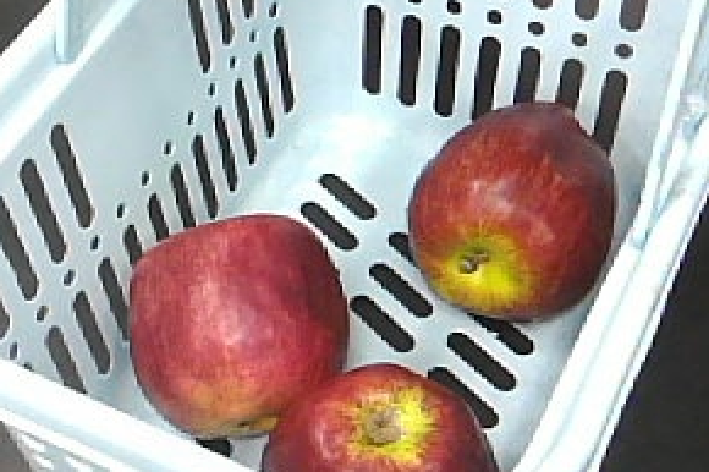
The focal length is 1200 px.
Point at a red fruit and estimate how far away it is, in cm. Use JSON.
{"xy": [238, 321], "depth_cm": 39.1}
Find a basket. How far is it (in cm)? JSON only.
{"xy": [248, 52], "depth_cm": 45.2}
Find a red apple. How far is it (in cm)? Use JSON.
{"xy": [514, 199], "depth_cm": 40.8}
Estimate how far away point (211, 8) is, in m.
0.422
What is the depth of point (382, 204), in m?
0.497
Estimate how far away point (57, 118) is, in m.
0.365
